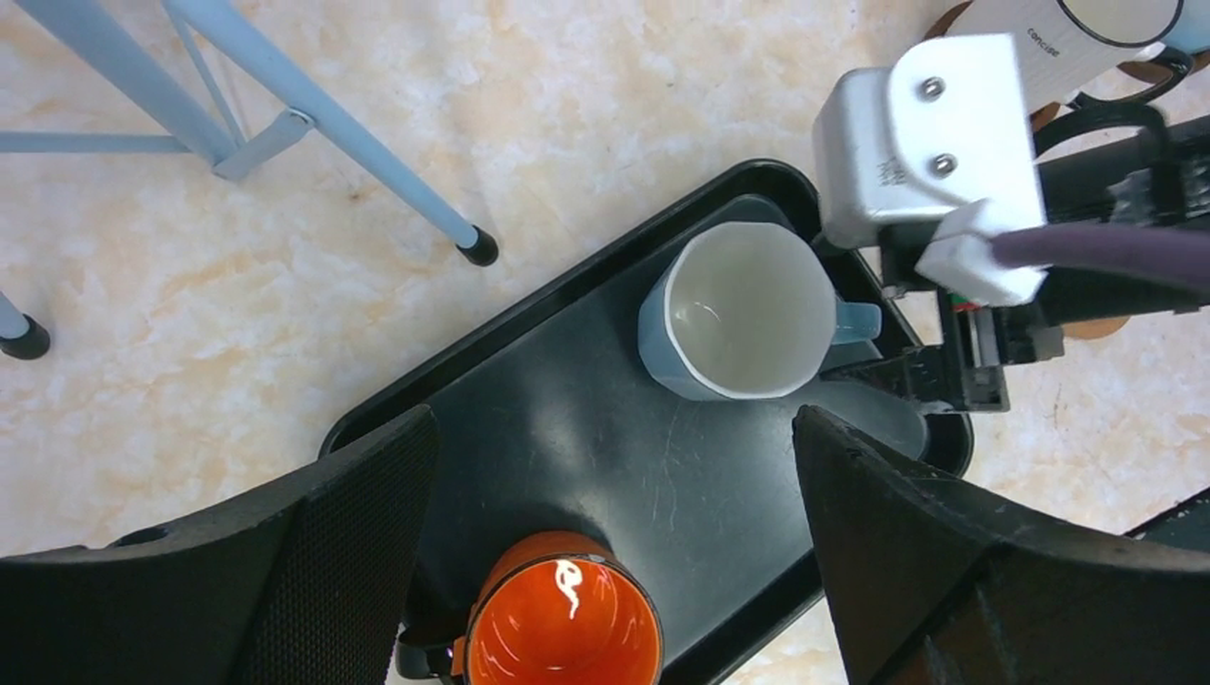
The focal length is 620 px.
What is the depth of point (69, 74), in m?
0.357
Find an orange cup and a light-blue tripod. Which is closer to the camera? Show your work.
Orange cup: pixel (565, 621), depth ≈ 34.7 cm
Light-blue tripod: pixel (365, 149), depth ≈ 25.8 cm
Depths: 25.8 < 34.7
Closer to the camera: light-blue tripod
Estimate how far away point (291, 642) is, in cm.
8.2
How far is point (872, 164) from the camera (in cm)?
15.2
